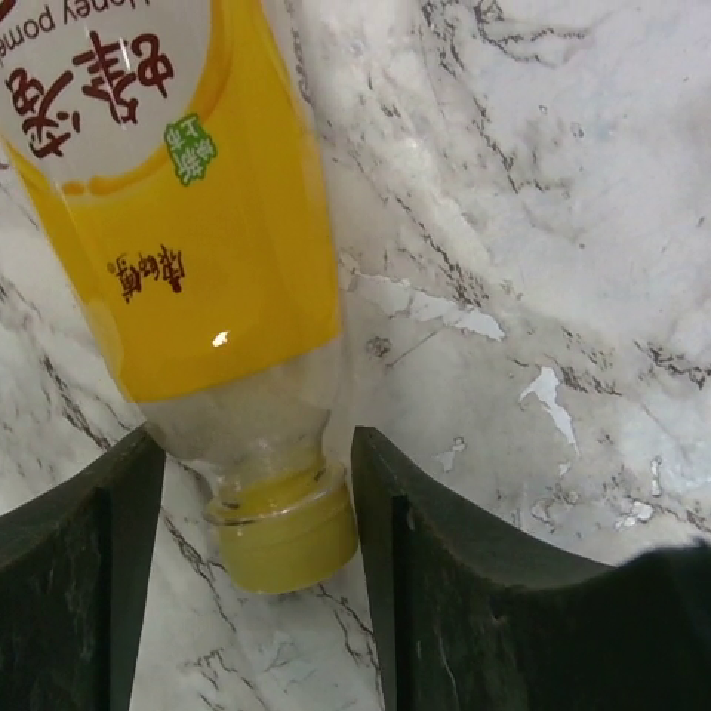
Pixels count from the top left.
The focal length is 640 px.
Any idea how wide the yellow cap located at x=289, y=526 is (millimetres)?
Somewhere near 27 millimetres.
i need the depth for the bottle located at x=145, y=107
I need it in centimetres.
I'd estimate 9.9 centimetres.
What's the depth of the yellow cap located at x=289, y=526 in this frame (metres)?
0.123 metres.
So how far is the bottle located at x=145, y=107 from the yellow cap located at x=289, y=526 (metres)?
I'd say 0.078 metres.
